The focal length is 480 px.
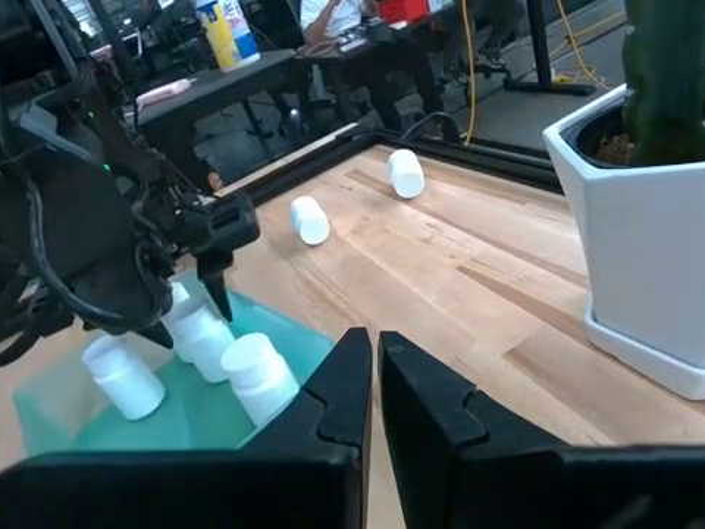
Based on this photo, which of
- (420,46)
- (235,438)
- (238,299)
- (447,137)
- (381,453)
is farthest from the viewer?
(420,46)

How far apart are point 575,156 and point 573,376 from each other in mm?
138

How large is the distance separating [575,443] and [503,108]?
11.224ft

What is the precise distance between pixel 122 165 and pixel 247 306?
0.452 feet

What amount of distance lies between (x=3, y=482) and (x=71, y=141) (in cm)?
23.3

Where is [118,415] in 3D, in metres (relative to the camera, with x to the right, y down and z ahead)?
(-0.213, 0.137, 0.419)

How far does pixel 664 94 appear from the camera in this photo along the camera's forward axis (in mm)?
218

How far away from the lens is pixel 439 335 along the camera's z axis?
1.201 feet

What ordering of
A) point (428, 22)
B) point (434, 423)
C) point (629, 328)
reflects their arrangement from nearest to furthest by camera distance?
point (434, 423)
point (629, 328)
point (428, 22)

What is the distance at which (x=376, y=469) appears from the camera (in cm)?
28.6

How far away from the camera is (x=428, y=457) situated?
0.068m

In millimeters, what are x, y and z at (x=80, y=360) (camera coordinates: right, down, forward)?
(-244, 86, 412)

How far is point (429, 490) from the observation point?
0.068m

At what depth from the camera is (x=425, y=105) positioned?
11.030 feet

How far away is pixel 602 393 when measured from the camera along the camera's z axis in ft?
0.917

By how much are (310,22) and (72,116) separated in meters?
3.219

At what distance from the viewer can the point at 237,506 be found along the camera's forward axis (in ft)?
0.113

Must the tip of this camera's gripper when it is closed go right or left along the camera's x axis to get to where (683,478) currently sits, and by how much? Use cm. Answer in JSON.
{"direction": "right", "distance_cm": 1.8}

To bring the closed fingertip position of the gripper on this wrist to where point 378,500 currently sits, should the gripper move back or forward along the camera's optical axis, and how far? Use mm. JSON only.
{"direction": "forward", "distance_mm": 160}

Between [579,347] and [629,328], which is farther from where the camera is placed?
[579,347]

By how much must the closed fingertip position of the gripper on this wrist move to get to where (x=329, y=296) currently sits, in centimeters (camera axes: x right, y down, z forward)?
(-2.9, 1.2, 35.8)

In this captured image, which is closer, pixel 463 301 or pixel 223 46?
pixel 463 301

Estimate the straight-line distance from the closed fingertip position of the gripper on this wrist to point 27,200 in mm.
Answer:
200

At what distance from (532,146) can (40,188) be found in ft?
8.994

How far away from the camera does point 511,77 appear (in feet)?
12.165

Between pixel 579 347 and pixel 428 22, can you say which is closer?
pixel 579 347

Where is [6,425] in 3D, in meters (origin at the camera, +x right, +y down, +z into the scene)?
(-0.356, 0.165, 0.467)
